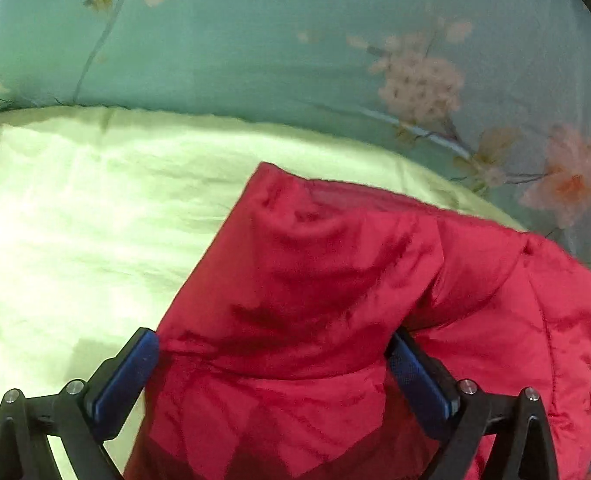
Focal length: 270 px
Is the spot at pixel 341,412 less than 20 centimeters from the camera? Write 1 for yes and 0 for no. 1
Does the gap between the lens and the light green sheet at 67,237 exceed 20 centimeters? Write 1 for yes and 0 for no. 0
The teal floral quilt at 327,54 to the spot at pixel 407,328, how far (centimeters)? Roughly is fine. 13 centimeters
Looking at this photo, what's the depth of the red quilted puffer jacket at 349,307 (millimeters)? 100 millimeters
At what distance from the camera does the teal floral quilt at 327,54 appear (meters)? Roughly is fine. 0.11 meters
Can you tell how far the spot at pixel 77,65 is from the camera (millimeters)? 103 millimeters
